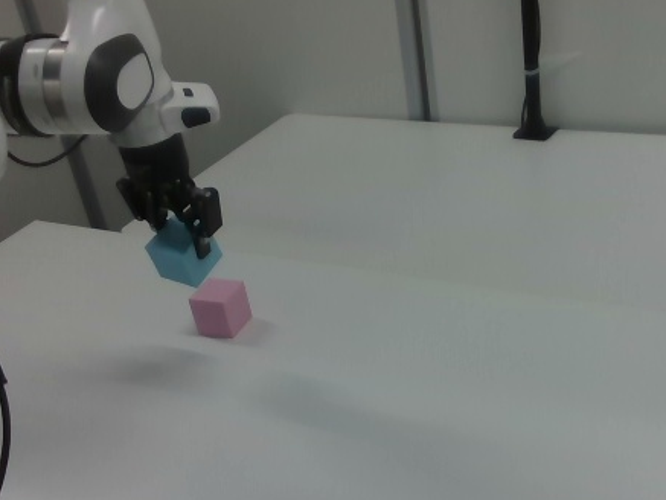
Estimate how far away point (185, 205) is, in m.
1.137
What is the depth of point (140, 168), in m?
1.082
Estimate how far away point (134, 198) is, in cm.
117.2
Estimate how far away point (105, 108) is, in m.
0.927
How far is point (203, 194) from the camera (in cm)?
111.1
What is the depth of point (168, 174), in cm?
109.3
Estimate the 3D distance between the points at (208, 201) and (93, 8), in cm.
25.9
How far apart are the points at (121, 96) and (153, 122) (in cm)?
10.8
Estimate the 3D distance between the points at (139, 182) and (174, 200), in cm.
4.9
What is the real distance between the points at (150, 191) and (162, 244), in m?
0.094
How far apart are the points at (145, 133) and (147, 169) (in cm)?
5.2
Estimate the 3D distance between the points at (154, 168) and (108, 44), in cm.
17.9
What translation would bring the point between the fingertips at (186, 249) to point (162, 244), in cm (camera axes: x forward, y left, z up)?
-0.1, 3.2, 0.6
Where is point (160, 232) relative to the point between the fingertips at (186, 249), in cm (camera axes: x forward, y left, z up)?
-1.1, 3.1, 2.1
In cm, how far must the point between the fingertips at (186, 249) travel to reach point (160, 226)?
4.4
